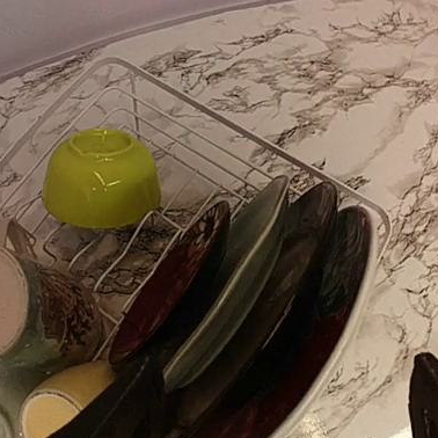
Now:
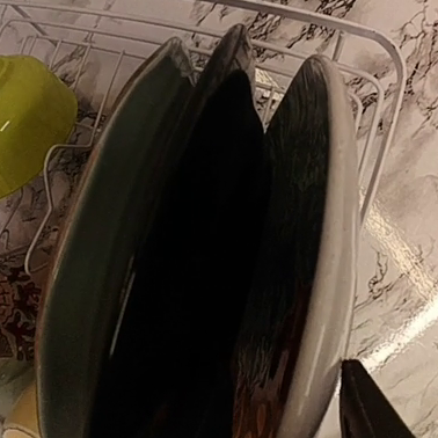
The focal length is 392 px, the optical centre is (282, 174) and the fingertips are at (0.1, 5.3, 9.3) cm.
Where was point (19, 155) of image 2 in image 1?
[114, 208]
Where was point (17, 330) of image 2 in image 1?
[70, 327]
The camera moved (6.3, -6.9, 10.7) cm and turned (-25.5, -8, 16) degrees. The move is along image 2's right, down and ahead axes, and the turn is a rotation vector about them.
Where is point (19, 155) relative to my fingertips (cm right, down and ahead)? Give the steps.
Same point in image 1: (114, 208)
Lens distortion: too large to triangulate
Depth by eye ≈ 19.6 cm
Right of the camera ≈ -15.6 cm
Down from the camera ≈ -1.1 cm
Offset = (right, down, depth) − fingertips = (-15.6, -1.1, 19.6) − (0.1, 5.3, 9.3) = (-15.7, -6.4, 10.3) cm
Is that point where the fingertips would close? no
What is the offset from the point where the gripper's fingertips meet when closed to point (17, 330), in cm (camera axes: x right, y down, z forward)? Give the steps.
Same point in image 1: (70, 327)
Lens distortion: too large to triangulate
Depth by eye ≈ 18.8 cm
Right of the camera ≈ -16.1 cm
Down from the camera ≈ 9.5 cm
Offset = (right, down, depth) − fingertips = (-16.1, 9.5, 18.8) − (0.1, 5.3, 9.3) = (-16.2, 4.2, 9.5) cm
Is that point where the fingertips would close? no
